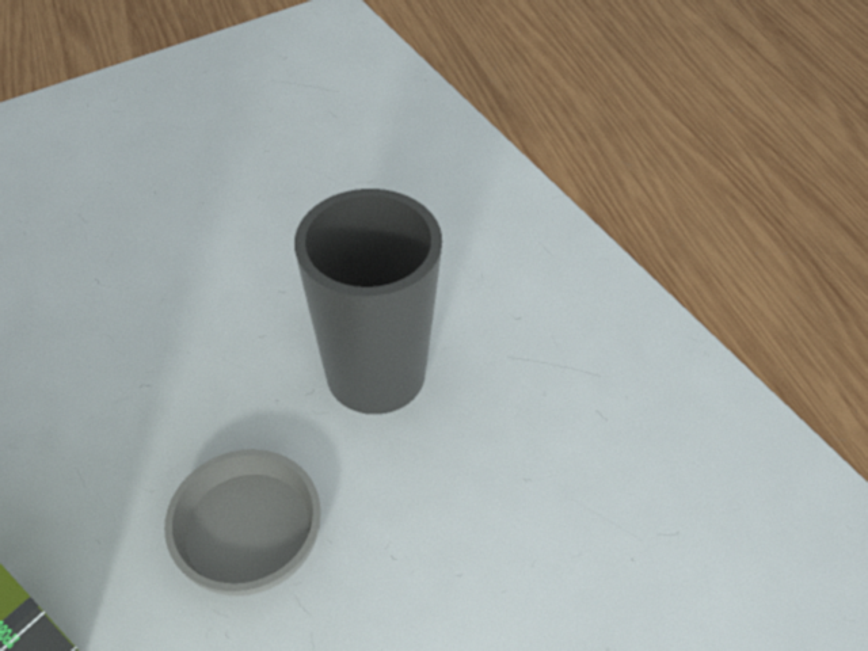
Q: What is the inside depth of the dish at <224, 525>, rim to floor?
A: approx. 1.0 cm
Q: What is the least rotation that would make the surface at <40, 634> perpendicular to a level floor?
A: approx. 0°
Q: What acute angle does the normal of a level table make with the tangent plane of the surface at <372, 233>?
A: approx. 3°
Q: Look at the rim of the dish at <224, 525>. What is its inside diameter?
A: approx. 4.6 cm
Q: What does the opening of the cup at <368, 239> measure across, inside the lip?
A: approx. 4.1 cm
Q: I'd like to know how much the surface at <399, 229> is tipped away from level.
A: approx. 87°
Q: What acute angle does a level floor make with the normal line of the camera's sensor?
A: approx. 52°
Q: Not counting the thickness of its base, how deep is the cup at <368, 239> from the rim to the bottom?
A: approx. 7.3 cm
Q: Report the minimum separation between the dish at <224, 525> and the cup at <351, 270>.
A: approx. 3.3 cm
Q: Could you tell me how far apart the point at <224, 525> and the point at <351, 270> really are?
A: approx. 10.0 cm
